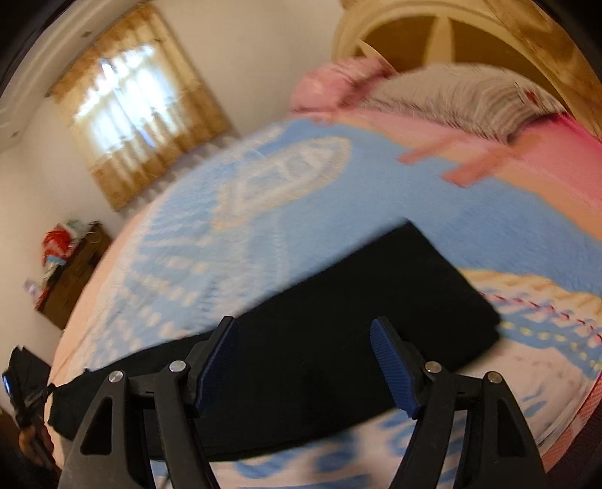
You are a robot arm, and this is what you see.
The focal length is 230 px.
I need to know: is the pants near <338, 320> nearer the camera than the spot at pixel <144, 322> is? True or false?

True

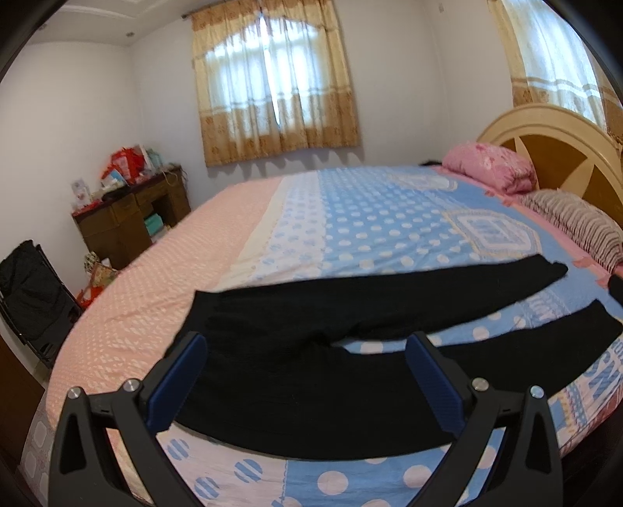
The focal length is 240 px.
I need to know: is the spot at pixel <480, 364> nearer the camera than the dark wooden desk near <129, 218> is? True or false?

True

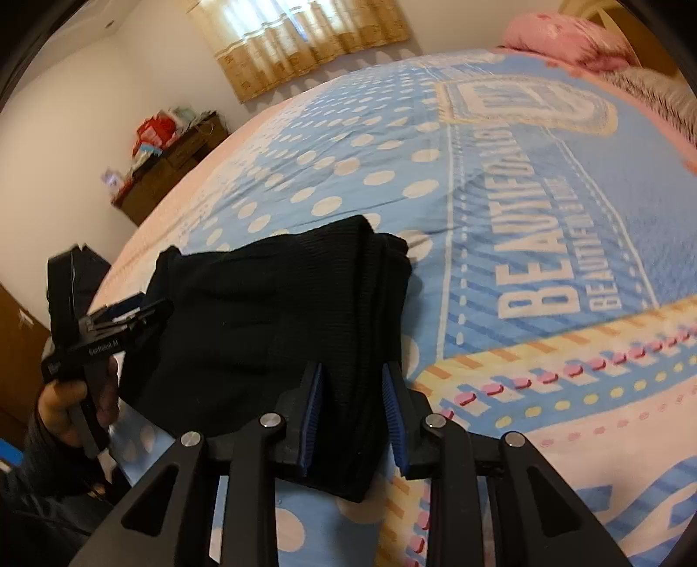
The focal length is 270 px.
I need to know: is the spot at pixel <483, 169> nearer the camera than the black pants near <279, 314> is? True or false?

False

